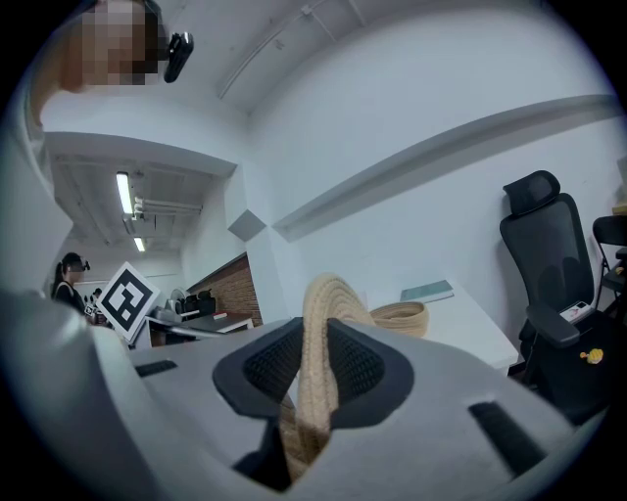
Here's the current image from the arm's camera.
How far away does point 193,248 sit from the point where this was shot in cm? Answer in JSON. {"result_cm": 320.4}
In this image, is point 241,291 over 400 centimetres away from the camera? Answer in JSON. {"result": false}
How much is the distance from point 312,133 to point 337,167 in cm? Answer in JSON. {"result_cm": 39.1}
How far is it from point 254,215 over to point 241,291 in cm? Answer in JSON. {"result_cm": 130.6}
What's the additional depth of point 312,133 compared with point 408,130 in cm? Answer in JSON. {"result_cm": 34.9}
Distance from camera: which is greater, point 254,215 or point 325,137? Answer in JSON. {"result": "point 254,215"}
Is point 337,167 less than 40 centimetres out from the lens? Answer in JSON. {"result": false}
